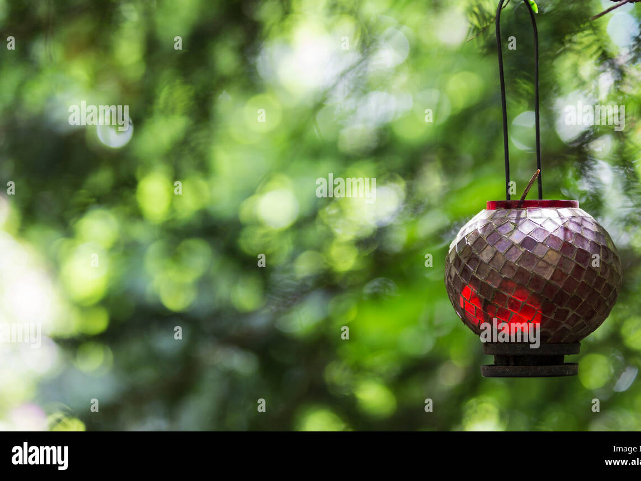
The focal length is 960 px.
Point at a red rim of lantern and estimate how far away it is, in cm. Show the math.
Pixel: (529, 203)
Opposite edges: (486, 204), (579, 203)
Size in pixels = sqrt((579 - 486)**2 + (204 - 203)**2) = 93 px
Actual size ~ 7.0 cm
Depth = focal length * actual size / size in pixels = 960 * 7.0 / 93 = 72.3 cm
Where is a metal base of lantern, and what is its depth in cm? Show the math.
Pixel: (529, 360)
Opposite edges: (481, 367), (576, 363)
Size in pixels = sqrt((576 - 481)**2 + (367 - 363)**2) = 95 px
Actual size ~ 7.0 cm
Depth = focal length * actual size / size in pixels = 960 * 7.0 / 95 = 70.7 cm
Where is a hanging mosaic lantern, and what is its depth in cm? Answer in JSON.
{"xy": [532, 268], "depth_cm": 69.0}
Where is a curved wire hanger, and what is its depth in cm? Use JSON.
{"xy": [500, 80], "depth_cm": 78.0}
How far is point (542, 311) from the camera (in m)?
0.695
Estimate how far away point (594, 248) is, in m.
0.705
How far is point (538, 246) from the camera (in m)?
0.693
